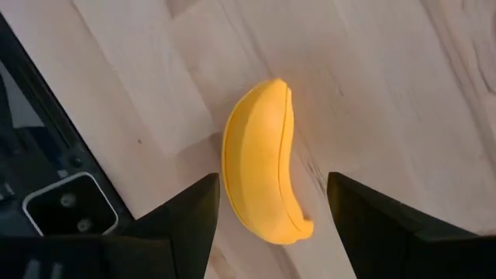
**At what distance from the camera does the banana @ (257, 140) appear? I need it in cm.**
11.9

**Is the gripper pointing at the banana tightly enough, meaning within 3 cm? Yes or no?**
yes

